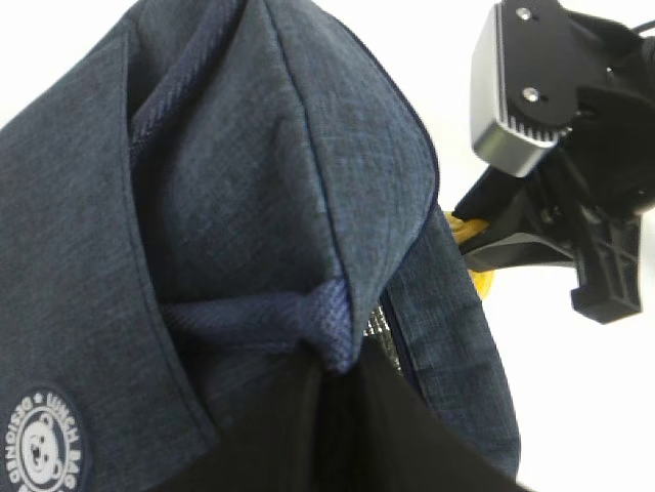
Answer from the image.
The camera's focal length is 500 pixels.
**Is it the spot at pixel [70, 203] or the spot at pixel [276, 97] that's closer to the camera?**
The spot at pixel [276, 97]

**what's the gap in depth from the spot at pixel [653, 108] to the spot at pixel [451, 199]
No need to be exact.**
About 22 cm

**From the camera, how far is the fabric at [343, 337]? No need to be exact.**
About 10 cm

**How far off is the spot at pixel [228, 82] from whoever took this picture? No need to be exact.**
About 13 cm

